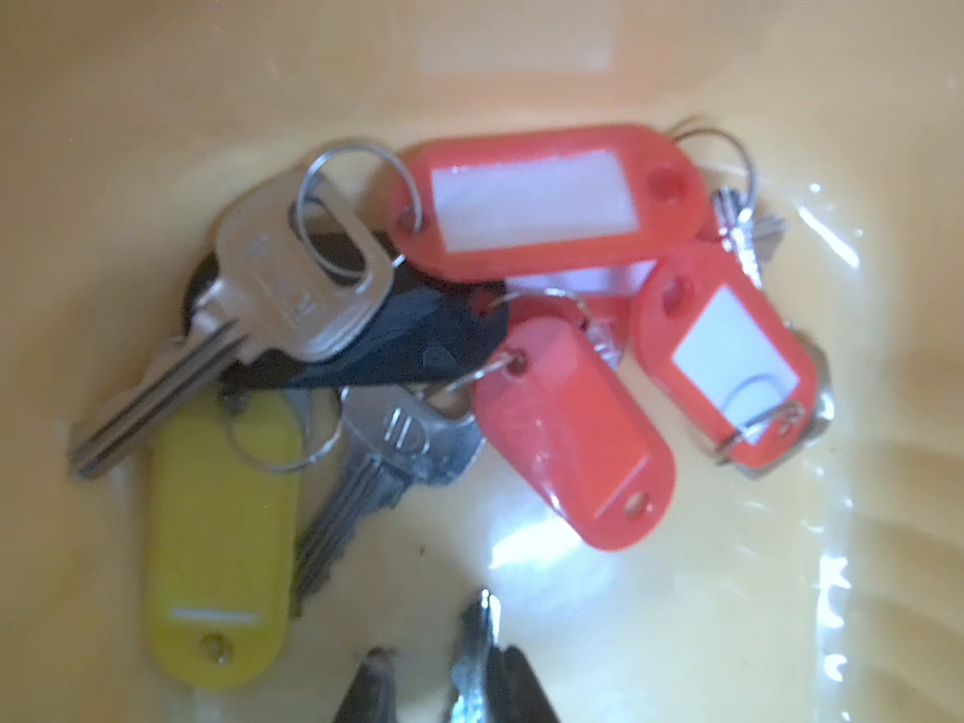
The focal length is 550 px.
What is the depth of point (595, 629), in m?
0.11
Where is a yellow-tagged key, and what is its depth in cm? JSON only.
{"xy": [225, 509], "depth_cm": 8.7}
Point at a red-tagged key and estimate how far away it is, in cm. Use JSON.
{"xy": [563, 420], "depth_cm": 8.8}
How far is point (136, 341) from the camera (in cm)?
8.2
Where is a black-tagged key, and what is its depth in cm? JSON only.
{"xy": [432, 335], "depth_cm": 8.4}
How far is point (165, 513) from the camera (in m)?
0.09
